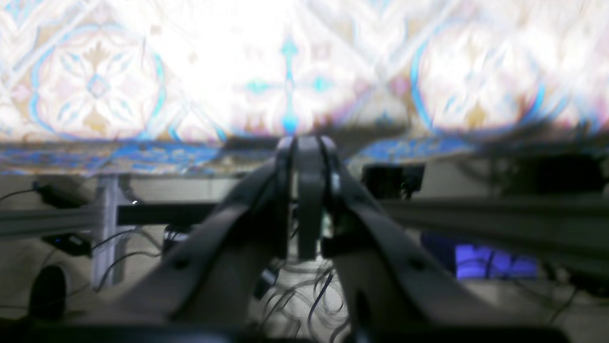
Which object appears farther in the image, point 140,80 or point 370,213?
point 140,80

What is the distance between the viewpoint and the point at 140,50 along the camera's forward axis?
191 mm

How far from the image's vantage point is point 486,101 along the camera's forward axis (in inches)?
7.44

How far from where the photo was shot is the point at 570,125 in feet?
0.617

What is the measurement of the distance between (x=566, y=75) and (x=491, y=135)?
63mm

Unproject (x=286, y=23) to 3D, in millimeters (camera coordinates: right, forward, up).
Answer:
(-12, 192, 100)

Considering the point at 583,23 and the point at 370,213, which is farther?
the point at 583,23

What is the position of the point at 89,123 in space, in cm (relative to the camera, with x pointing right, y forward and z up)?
(-14.1, 18.6, 3.1)

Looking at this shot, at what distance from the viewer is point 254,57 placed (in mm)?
190

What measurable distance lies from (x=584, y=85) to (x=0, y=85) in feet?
1.295

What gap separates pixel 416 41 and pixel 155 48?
176 millimetres

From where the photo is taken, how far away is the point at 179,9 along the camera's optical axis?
0.635 feet

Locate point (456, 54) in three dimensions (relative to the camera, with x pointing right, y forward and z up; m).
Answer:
(0.103, 0.191, 0.079)

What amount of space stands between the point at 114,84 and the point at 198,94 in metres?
0.057

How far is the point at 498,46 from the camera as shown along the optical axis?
0.190 meters

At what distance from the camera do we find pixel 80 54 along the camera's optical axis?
0.190 meters

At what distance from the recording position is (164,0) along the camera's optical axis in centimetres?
19.4

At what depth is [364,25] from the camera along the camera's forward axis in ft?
0.634

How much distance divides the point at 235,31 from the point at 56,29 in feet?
0.403

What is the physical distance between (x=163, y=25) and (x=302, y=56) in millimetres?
97
